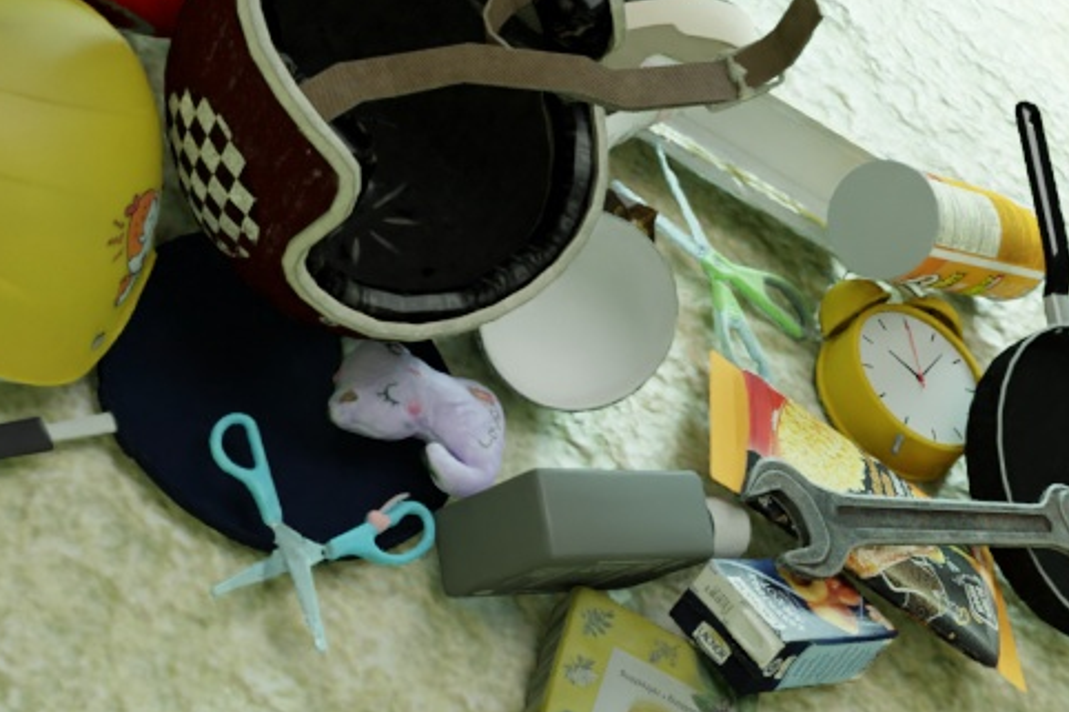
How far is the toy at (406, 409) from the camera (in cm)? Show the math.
Edge pixels: (340, 361), (502, 464)
Real size across the line of sight ≈ 9.7 cm
Size in pixels = √((502 - 340)² + (464 - 361)²) = 192 px
Focal length ≈ 2040 px
Distance from the camera = focal length × real size / size in pixels = 2040 × 9.7 / 192 = 103.1 cm
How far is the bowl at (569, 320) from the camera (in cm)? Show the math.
Edge pixels: (516, 393), (663, 253)
Real size across the line of sight ≈ 11.3 cm
Size in pixels = √((663 - 516)² + (393 - 253)²) = 203 px
Distance from the camera = focal length × real size / size in pixels = 2040 × 11.3 / 203 = 113.6 cm
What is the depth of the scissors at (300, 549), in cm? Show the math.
Edge pixels: (209, 436), (432, 549)
Real size across the line of sight ≈ 11.9 cm
Size in pixels = √((432 - 209)² + (549 - 436)²) = 250 px
Distance from the camera = focal length × real size / size in pixels = 2040 × 11.9 / 250 = 97.1 cm
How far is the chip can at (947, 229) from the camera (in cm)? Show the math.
Edge pixels: (827, 209), (1044, 255)
Real size across the line of sight ≈ 14.6 cm
Size in pixels = √((1044 - 827)² + (255 - 209)²) = 222 px
Distance from the camera = focal length × real size / size in pixels = 2040 × 14.6 / 222 = 134.2 cm
